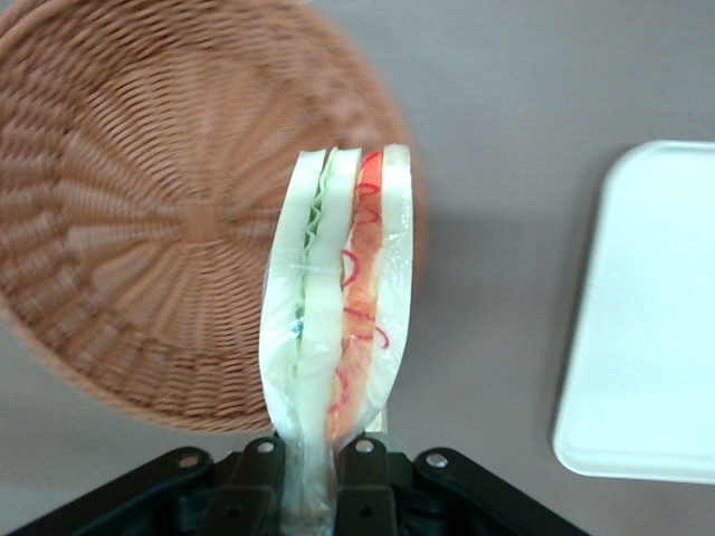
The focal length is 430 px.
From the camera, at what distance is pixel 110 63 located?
270 mm

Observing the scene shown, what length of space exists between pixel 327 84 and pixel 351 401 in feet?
0.63

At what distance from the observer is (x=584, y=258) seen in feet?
1.03

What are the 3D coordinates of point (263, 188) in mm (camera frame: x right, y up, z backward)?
(-66, 58, -293)

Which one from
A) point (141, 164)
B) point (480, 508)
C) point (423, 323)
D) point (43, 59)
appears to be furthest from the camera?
point (423, 323)

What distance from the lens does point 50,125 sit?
281 mm

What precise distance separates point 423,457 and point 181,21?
265 mm

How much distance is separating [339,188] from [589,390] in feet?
0.97

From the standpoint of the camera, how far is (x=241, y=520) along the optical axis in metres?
0.08

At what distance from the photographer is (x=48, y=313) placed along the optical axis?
30.2 centimetres

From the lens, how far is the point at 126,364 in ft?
1.05

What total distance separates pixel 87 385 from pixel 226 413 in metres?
0.10

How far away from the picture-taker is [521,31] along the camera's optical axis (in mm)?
273

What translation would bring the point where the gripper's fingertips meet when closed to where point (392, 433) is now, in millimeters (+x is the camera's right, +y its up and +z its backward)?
(39, -83, -204)

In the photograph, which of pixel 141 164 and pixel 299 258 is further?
pixel 141 164

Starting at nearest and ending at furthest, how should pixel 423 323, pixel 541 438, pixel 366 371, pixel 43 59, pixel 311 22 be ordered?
pixel 366 371, pixel 311 22, pixel 43 59, pixel 423 323, pixel 541 438

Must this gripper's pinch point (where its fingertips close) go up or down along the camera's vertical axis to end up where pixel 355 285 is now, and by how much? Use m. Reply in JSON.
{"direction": "up", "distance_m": 0.049}

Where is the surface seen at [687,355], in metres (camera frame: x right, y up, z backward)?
(0.253, -0.063, -0.333)

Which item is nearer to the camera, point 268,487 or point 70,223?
point 268,487

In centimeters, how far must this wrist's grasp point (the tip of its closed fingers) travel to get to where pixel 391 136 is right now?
15.1

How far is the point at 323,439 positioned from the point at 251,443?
20 mm

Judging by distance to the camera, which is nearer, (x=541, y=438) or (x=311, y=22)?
(x=311, y=22)

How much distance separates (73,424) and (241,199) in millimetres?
265

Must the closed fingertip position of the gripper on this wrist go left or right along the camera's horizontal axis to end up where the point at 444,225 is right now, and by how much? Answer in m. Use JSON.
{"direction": "right", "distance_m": 0.072}

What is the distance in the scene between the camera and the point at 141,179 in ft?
0.97

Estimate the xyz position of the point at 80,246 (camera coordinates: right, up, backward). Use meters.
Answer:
(-0.204, 0.020, -0.313)

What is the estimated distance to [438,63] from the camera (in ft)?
0.92
